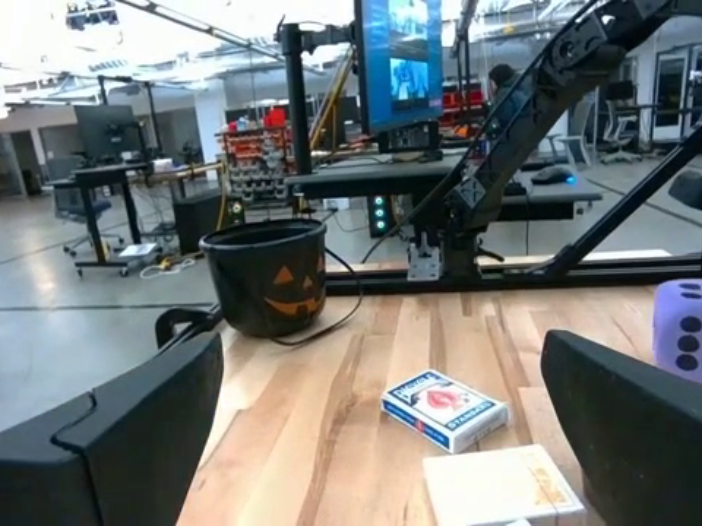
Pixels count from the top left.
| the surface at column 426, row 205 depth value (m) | 0.76 |
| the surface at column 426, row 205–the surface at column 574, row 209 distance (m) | 0.58 |
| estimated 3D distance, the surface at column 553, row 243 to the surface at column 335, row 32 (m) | 0.80 |
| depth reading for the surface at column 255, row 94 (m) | 5.13 |
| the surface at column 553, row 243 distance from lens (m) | 1.20 |
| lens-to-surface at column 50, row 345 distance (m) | 2.79 |
